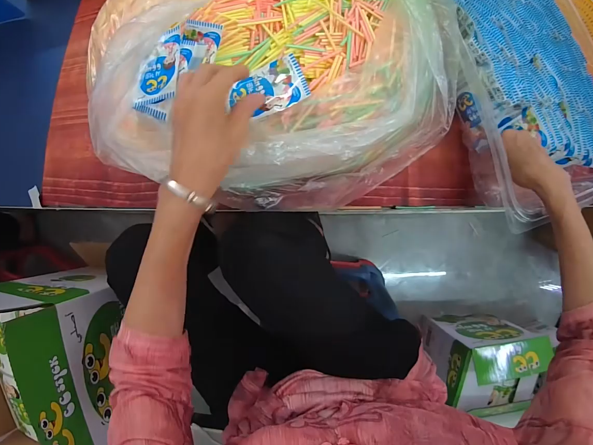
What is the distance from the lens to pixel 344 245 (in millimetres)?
1043

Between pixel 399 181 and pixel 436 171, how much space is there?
6.5cm

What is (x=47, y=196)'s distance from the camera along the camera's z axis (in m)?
0.456

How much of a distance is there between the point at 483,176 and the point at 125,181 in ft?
1.865

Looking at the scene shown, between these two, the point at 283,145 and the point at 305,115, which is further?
the point at 305,115

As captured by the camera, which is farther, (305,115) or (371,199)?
(371,199)

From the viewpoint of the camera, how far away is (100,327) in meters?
0.432

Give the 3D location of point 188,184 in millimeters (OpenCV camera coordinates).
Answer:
(-91, -31, 259)

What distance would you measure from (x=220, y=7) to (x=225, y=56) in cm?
7.2

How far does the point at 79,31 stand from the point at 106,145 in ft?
1.309

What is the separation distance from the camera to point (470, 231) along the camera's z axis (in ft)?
3.289

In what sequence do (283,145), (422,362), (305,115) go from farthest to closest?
(422,362) → (305,115) → (283,145)

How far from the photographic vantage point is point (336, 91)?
0.337 m

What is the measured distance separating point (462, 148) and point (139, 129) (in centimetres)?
47.6

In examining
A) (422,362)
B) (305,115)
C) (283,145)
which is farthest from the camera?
(422,362)

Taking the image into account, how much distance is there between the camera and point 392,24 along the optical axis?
318 millimetres

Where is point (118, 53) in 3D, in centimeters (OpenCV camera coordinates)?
(-17.9, -16.9, 25.5)

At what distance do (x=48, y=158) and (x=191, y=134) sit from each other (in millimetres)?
419

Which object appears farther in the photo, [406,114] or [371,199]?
[371,199]

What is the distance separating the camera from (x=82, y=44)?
1.495 feet

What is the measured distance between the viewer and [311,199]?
39.3cm

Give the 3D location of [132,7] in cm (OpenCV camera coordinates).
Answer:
(-24.1, -31.7, 35.0)

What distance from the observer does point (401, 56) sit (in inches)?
12.76
